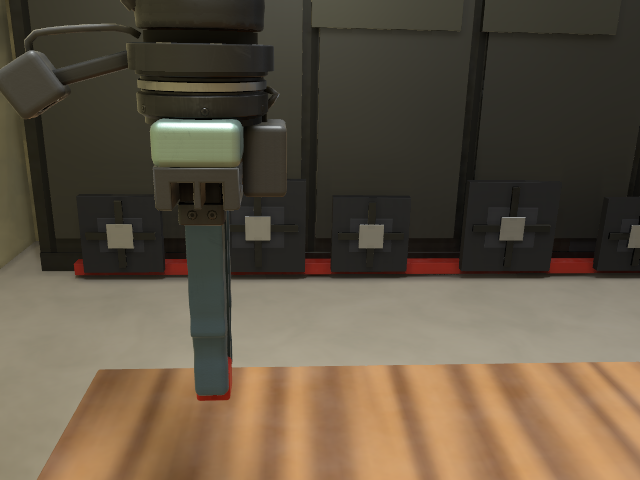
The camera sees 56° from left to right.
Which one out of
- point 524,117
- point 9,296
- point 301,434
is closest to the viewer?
point 301,434

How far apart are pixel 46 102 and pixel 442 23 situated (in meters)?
2.763

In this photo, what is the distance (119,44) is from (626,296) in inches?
104.93

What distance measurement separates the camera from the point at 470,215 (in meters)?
2.940

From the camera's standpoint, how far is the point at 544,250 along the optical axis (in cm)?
302.3

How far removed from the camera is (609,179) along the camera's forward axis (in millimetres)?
3084

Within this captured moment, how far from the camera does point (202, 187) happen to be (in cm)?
27.8

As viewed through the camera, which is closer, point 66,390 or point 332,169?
point 66,390

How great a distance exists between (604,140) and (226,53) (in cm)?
315.6

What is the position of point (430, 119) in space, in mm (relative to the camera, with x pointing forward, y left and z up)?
(2930, -541, 590)

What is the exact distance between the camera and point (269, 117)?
287.5 centimetres

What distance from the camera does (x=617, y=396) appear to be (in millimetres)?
626

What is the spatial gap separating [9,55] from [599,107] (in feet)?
10.007

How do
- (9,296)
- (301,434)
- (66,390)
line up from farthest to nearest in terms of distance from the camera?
(9,296), (66,390), (301,434)

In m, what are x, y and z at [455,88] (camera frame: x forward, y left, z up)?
(2.893, -0.655, 0.732)

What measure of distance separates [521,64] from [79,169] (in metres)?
2.188

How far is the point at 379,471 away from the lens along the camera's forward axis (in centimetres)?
50.6

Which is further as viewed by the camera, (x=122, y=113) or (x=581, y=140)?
(x=581, y=140)

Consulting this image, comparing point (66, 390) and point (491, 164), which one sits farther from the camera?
point (491, 164)

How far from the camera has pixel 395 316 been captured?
261.3 centimetres

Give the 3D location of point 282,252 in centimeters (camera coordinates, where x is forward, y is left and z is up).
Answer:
(293.3, 18.4, -6.1)

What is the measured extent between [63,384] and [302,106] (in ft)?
5.331

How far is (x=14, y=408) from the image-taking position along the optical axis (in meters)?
1.892
